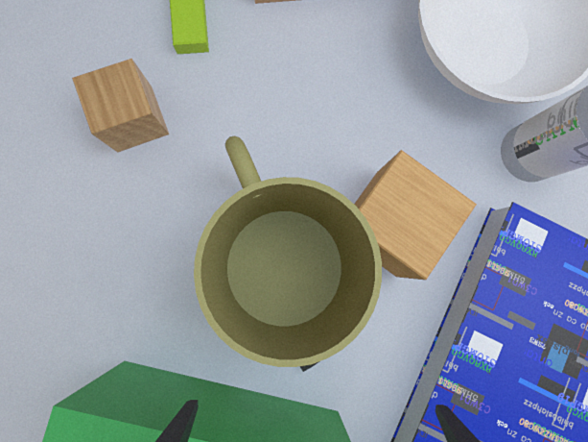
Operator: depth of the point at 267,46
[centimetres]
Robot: Approx. 26.8 centimetres
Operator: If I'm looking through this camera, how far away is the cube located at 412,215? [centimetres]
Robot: Approx. 20.5 centimetres
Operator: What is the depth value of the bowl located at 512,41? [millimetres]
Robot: Approx. 274 millimetres
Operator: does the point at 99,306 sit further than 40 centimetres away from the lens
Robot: No
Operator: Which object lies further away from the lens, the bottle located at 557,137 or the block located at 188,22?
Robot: The block
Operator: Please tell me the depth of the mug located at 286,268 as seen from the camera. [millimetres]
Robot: Approx. 246 millimetres
